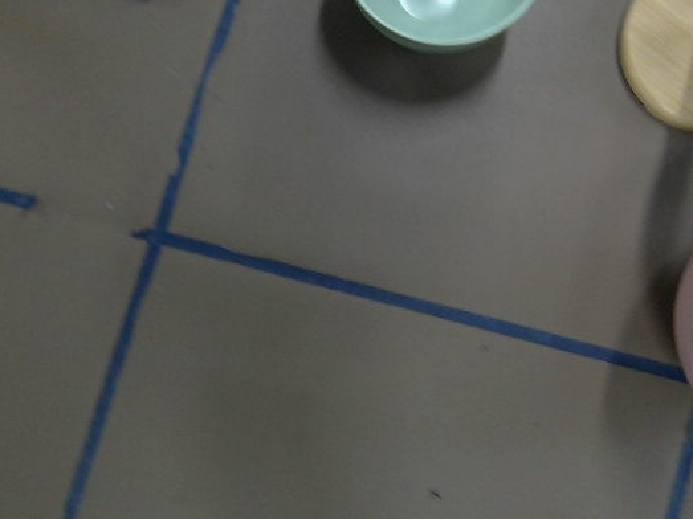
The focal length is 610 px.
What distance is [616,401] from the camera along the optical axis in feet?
1.383

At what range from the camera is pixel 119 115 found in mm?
441

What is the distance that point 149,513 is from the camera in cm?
41.7

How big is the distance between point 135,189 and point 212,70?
10.1 cm

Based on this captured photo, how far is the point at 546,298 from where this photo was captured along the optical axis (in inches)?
16.85

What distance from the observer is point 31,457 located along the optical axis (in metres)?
0.420

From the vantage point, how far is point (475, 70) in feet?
1.452

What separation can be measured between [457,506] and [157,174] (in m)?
0.312

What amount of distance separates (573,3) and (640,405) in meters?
0.294

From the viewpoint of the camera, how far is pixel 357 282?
430mm

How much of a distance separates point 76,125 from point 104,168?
3.7 centimetres

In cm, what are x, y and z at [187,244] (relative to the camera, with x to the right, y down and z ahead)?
(-11.1, -1.1, 43.3)

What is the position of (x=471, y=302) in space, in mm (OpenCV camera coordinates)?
(88, 30, 428)

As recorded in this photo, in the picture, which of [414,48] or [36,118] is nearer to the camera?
[414,48]

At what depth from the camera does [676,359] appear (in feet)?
1.389

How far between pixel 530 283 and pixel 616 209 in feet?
0.270

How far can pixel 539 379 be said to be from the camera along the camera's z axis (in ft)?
1.389

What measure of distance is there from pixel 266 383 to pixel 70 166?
0.205 m

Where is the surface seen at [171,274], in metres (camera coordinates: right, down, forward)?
(-0.121, 0.011, 0.431)
